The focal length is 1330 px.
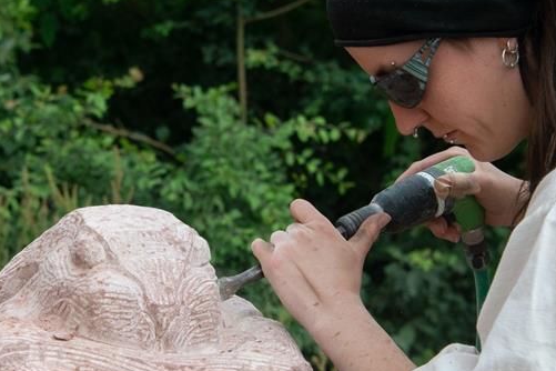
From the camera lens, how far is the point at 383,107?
19.0ft

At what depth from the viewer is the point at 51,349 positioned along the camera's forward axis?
2.41 meters

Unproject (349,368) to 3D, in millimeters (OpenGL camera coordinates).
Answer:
(116, -299, -2181)

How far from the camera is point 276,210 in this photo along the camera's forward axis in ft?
16.4

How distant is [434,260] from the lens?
18.2ft

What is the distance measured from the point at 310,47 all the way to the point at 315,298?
388cm

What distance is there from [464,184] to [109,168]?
246 centimetres

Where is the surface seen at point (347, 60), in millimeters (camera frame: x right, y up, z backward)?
(302, 541, -5892)

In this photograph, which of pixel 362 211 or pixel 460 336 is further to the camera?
pixel 460 336

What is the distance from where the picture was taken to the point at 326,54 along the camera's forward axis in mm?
6019

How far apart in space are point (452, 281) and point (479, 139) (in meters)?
3.64

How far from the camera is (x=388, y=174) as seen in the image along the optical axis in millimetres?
5896

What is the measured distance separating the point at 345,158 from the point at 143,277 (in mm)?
3542

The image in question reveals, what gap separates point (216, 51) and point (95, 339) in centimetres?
349

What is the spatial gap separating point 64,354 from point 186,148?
9.09 feet

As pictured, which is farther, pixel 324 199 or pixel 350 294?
pixel 324 199

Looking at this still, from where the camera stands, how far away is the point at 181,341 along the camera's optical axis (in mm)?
2559

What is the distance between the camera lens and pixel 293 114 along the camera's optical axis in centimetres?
583

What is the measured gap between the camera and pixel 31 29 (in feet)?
18.9

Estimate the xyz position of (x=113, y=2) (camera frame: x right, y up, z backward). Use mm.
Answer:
(-725, 803, -5912)

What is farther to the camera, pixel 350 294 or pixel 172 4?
pixel 172 4
